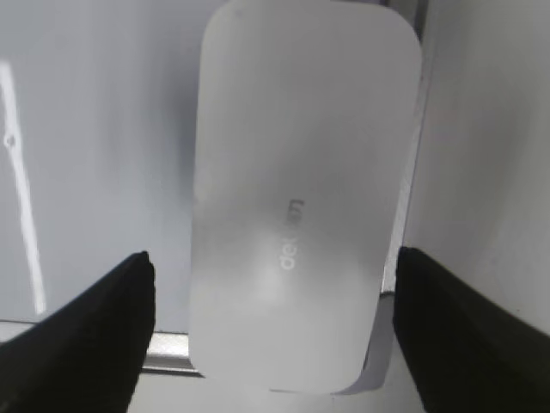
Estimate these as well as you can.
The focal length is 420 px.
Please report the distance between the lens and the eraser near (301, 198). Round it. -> 13 cm
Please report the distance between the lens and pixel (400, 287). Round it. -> 12 cm
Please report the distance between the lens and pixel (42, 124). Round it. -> 16 cm
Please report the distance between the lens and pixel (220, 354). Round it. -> 15 cm
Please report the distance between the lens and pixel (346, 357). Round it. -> 15 cm
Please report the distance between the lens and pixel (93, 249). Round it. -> 17 cm
